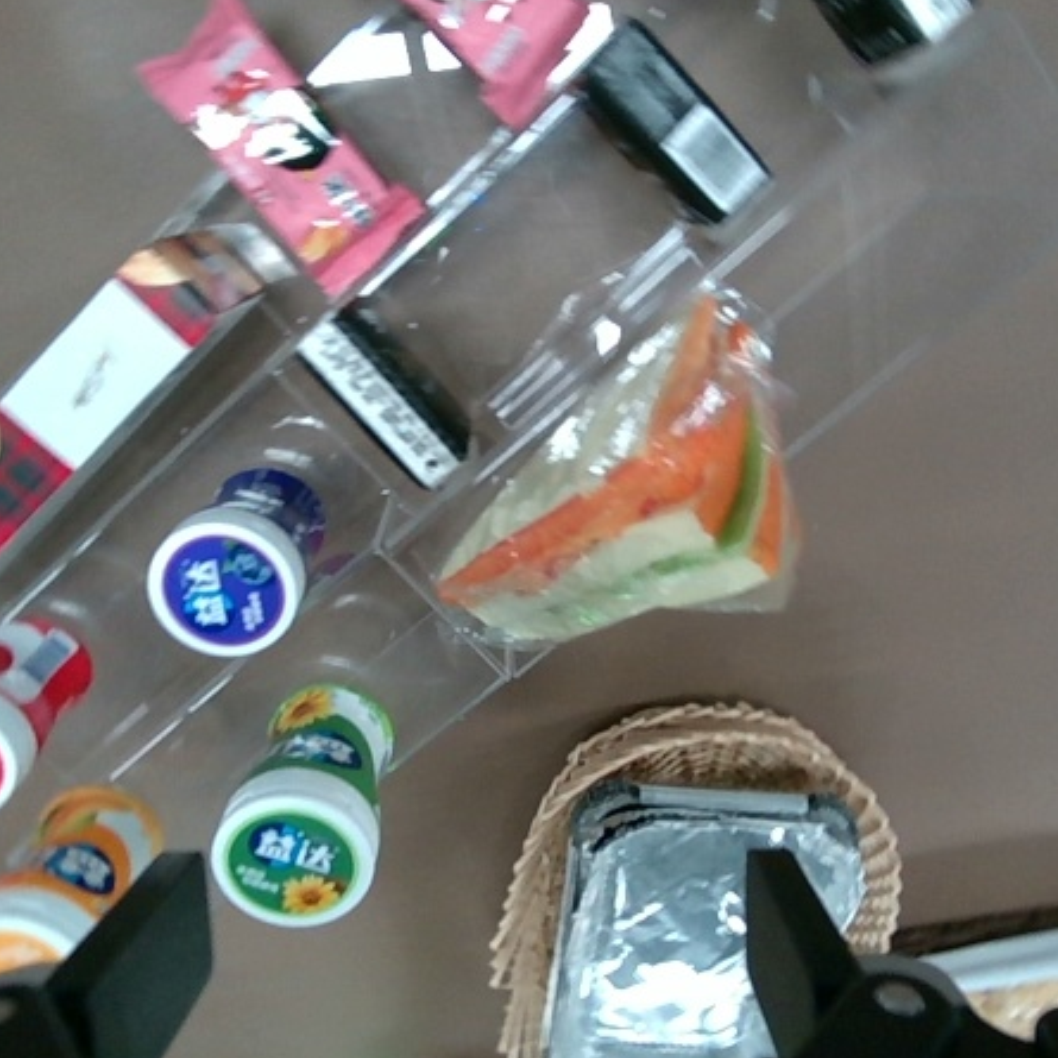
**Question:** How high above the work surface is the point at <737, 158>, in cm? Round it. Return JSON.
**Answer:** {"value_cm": 14}

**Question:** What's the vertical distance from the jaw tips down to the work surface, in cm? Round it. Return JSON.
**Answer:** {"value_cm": 36}

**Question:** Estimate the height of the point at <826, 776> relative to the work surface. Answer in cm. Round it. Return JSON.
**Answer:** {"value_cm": 5}

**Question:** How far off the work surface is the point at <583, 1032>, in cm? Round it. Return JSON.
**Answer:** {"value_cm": 8}

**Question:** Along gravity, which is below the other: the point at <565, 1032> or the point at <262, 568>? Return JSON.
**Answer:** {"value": "point at <565, 1032>"}

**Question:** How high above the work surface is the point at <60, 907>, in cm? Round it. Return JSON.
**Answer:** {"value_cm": 22}

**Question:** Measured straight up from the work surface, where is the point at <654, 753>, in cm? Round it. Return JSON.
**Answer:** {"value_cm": 4}

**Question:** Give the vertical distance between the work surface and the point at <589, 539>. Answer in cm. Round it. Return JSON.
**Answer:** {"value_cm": 22}

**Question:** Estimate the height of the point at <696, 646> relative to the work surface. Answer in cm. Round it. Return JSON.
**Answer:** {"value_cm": 0}

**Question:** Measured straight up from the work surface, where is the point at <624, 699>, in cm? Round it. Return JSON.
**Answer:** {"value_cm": 0}

